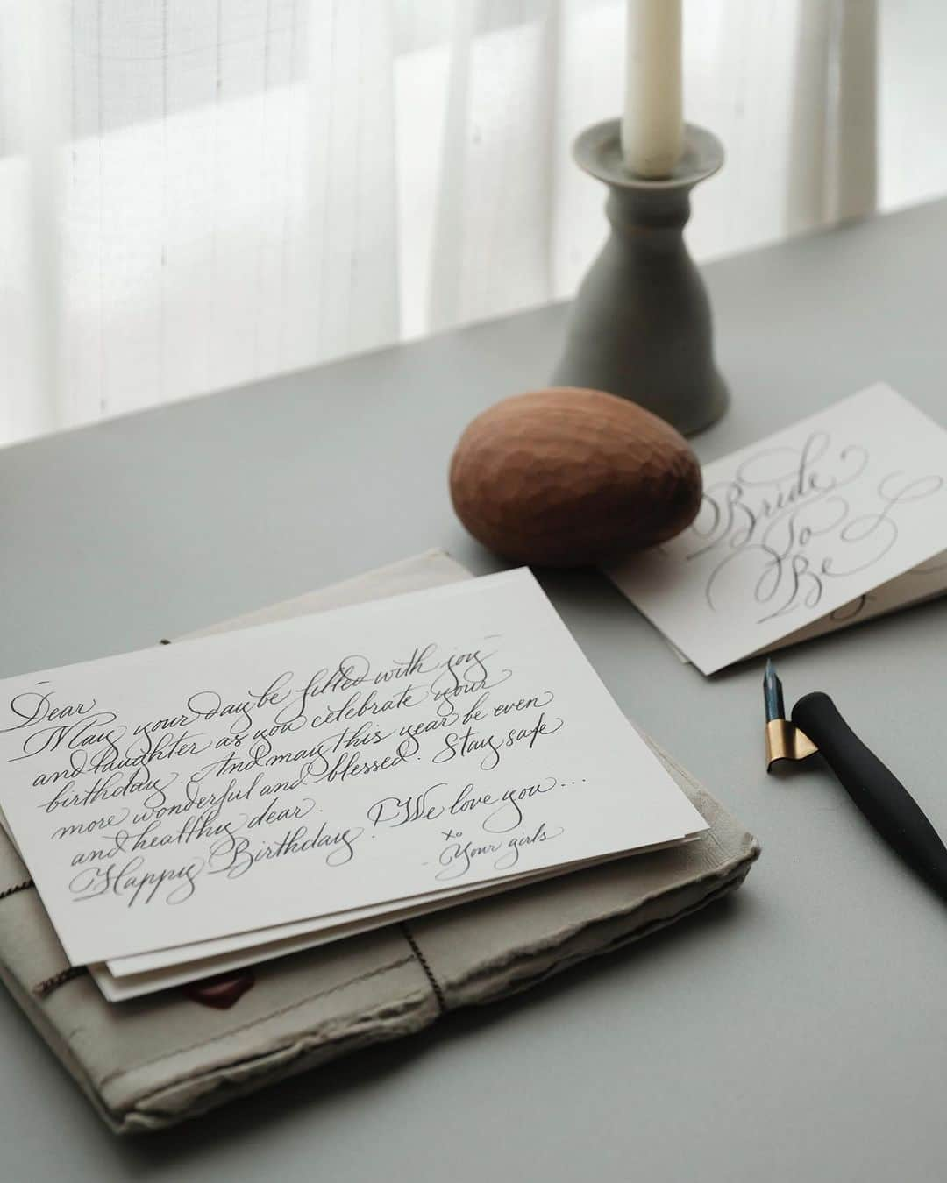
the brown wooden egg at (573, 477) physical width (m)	0.053
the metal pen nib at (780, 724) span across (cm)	0.7
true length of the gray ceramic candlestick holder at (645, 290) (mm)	98
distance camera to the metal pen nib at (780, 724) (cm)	59.4
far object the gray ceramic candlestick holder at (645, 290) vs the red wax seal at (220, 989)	gray ceramic candlestick holder
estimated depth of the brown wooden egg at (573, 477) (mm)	625
